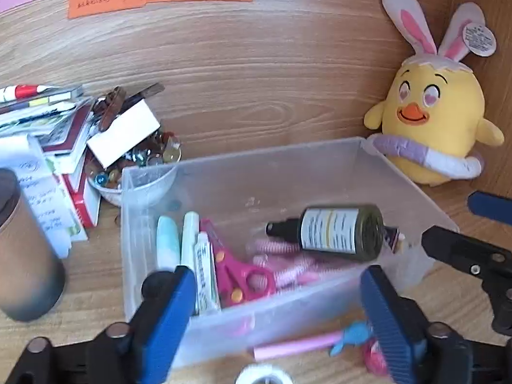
(1) What's the grasp width for the dark green bottle @ (351,232)?
Solution: Around 0.03 meters.
(2) What distance is the tape roll @ (253,374) from the camera at?
Solution: Around 0.17 meters.
